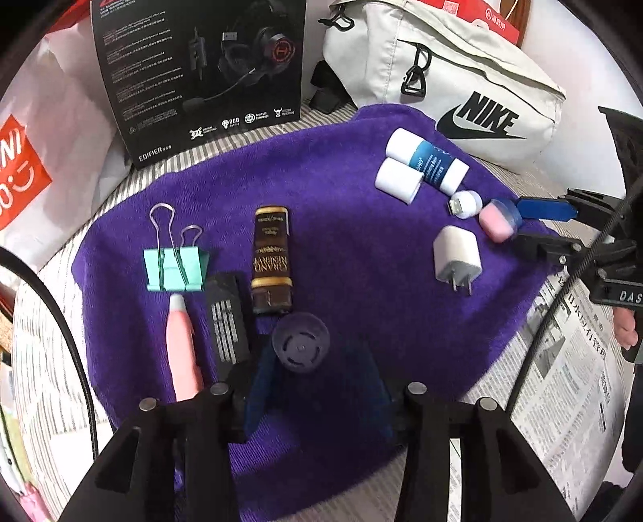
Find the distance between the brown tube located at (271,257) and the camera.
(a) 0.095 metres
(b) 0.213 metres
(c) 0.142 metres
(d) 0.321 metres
c
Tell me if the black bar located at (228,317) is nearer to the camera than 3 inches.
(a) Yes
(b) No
b
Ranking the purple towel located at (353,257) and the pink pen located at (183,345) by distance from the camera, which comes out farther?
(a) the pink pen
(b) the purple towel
b
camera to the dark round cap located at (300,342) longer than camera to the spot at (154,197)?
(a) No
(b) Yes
a
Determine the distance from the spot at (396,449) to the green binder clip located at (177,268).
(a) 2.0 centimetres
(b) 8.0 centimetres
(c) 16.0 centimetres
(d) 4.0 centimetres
c
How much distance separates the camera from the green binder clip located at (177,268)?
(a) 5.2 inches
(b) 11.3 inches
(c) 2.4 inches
a
